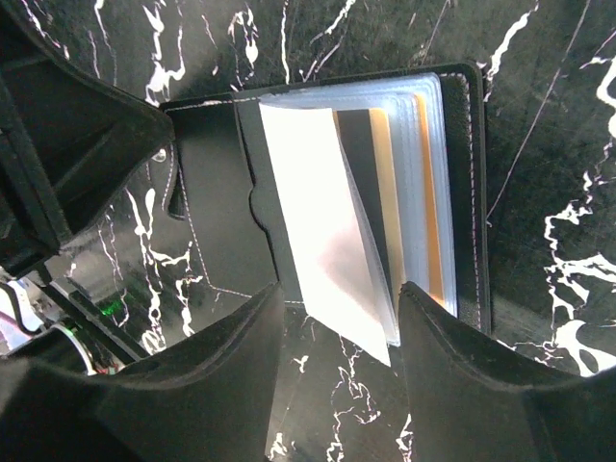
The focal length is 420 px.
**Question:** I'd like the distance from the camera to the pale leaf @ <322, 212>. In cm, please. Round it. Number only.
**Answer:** 17

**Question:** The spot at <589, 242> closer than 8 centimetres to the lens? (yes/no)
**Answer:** no

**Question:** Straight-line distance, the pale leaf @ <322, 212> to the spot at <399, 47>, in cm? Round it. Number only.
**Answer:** 7

